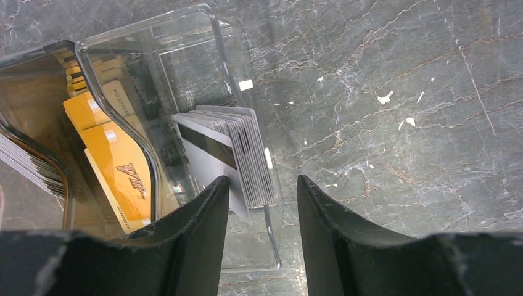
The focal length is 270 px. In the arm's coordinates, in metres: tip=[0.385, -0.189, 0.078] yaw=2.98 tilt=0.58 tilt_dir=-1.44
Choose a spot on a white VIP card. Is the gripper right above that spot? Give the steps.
White VIP card: at (208, 145)
Where the gripper would land: (263, 180)
Offset right in the picture ≈ -0.035 m
Offset up in the picture ≈ 0.016 m
Picture right, in the arm's axes = (cos(yaw), sin(yaw)) = (cos(2.98), sin(2.98)) = (-0.987, 0.161)
Picture up, in the arm's axes = (-sin(yaw), cos(yaw)) = (-0.161, -0.987)
Move = offset right × picture right + offset up × picture up = -0.035 × (-0.987, 0.161) + 0.016 × (-0.161, -0.987) = (0.032, -0.021) m
New position = tip + move = (0.385, -0.189) + (0.032, -0.021) = (0.417, -0.210) m
Distance to move = √(0.032² + (-0.021)²) = 0.038 m
Lined up (within 0.02 m)? 0.038 ≥ 0.02, so no
